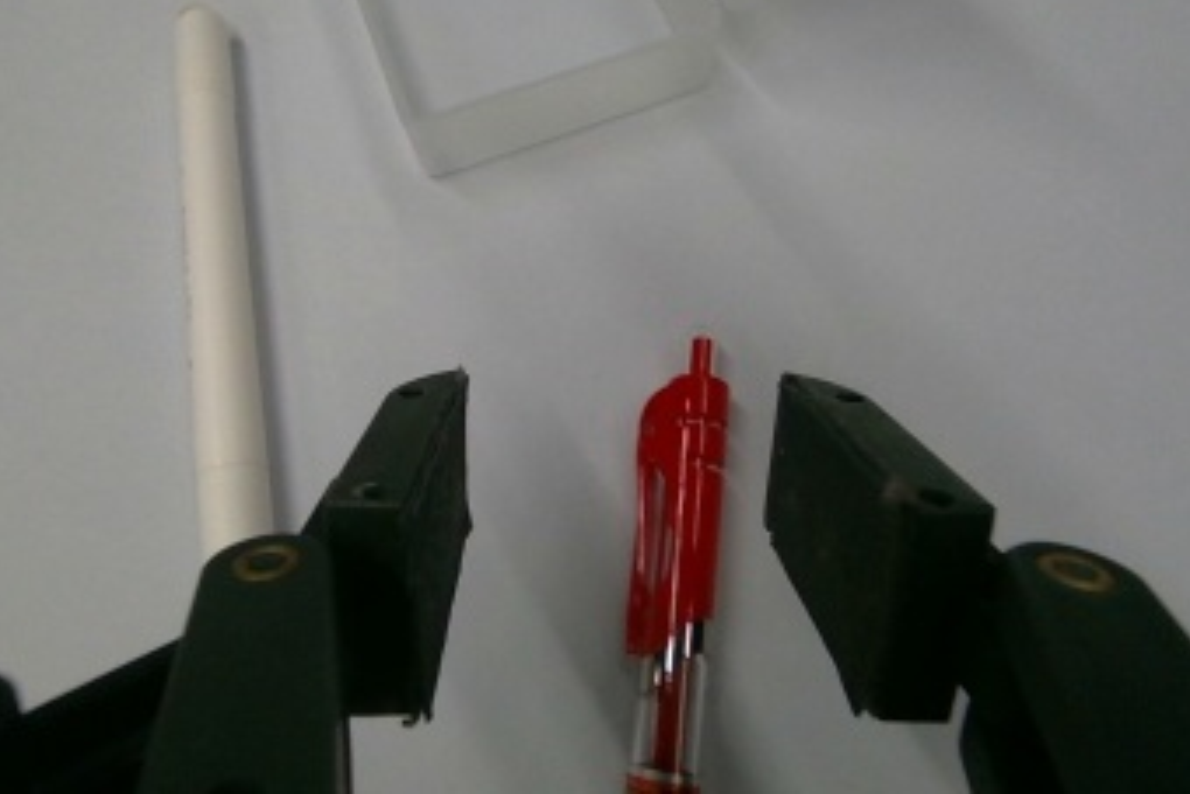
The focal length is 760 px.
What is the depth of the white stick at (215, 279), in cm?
15.2
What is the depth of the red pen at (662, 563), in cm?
13.3
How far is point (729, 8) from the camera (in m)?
0.184
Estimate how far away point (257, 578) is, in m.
0.065
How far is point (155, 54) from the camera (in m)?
0.193
